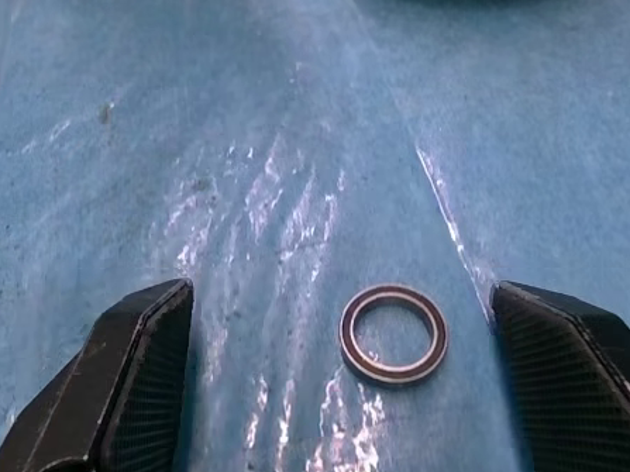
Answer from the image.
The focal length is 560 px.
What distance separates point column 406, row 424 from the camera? 9.8 cm
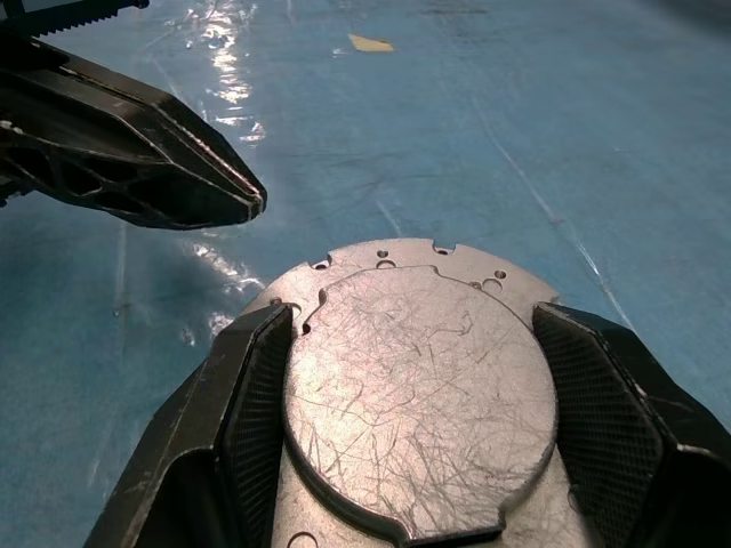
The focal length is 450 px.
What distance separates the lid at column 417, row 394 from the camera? 8.4 cm
